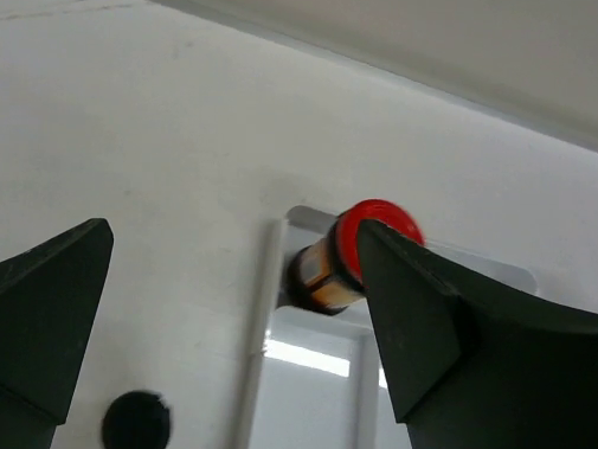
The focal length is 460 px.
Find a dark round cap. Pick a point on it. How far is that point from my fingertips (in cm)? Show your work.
Where the fingertips would meet: at (232, 230), depth ≈ 14.9 cm
Dark round cap: at (135, 429), depth ≈ 26.6 cm
Ahead = object depth − fingertip depth = 26.6 − 14.9 = 11.7 cm
Right of the fingertips ≈ -6.0 cm
Down from the fingertips ≈ 12.9 cm
Distance = √(ahead² + right² + down²) = √(11.7² + (-6.0)² + 12.9²) = 18.4 cm
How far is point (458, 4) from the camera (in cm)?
49.3
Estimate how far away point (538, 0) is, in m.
0.47
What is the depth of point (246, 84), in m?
0.53
